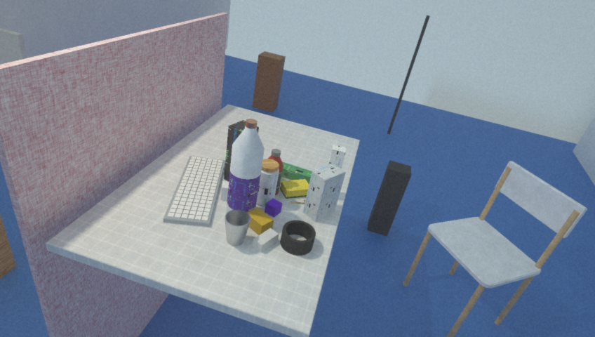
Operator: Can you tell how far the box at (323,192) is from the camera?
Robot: The depth of the box at (323,192) is 43.1 in.
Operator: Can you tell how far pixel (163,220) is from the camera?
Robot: The depth of pixel (163,220) is 40.3 in.
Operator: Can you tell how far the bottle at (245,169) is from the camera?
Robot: The depth of the bottle at (245,169) is 39.0 in.
